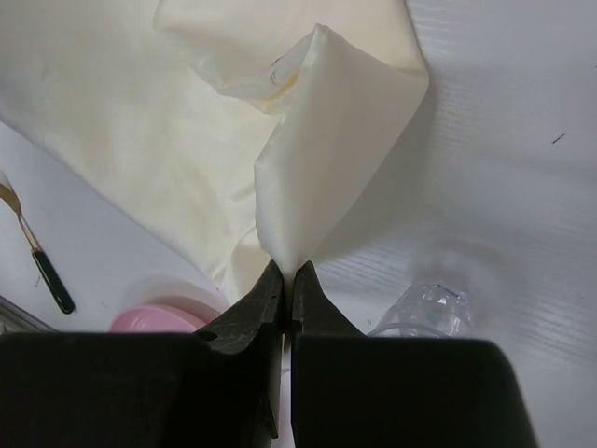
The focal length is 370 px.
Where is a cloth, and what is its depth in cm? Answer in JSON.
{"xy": [164, 114], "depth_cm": 28.7}
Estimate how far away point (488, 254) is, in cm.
20.9
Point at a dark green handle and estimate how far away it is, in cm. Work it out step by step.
Location: (48, 273)
Edges: (36, 250), (70, 312)
Apparent size = sqrt((70 - 36)^2 + (312 - 250)^2) = 71 px
Actual size ≈ 8.4 cm
Distance = focal length * actual size / apparent size = 370 * 8.4 / 71 = 43.8 cm
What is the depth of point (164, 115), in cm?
28.7
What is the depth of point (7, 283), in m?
0.492
